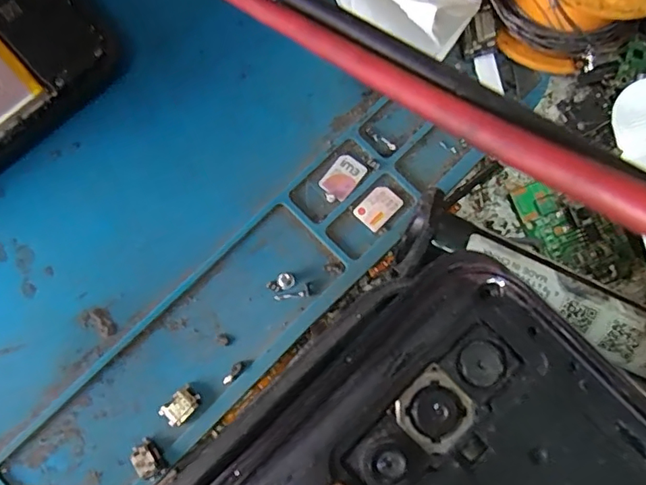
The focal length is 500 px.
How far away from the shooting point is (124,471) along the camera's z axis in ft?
0.418

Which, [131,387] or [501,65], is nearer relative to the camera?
[131,387]

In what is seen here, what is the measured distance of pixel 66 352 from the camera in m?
0.131

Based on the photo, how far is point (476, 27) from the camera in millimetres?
149

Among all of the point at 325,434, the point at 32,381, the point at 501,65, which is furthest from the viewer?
the point at 501,65

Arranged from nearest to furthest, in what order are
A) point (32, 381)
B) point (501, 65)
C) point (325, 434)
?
point (325, 434), point (32, 381), point (501, 65)

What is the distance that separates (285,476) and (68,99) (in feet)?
0.404

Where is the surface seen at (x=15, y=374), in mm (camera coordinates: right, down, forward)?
(-81, 35, 130)

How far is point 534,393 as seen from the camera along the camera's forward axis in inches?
2.59

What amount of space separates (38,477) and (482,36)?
6.74 inches

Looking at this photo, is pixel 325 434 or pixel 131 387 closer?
pixel 325 434

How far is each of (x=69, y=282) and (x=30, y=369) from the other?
0.96 inches

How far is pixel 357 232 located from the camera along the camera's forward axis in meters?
0.141

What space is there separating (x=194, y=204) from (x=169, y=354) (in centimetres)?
4.2

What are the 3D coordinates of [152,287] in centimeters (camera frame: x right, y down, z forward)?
(-4.7, 1.2, 13.6)

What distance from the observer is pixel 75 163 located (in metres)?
0.143

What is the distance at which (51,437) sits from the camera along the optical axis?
0.420 feet

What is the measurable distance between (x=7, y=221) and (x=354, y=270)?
9.8 centimetres

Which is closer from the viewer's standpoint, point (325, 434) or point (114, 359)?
point (325, 434)

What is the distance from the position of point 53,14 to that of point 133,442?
121 millimetres

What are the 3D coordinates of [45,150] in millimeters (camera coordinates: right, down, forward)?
(-80, -26, 142)

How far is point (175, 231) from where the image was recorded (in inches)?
5.55

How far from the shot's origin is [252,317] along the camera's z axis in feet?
0.444
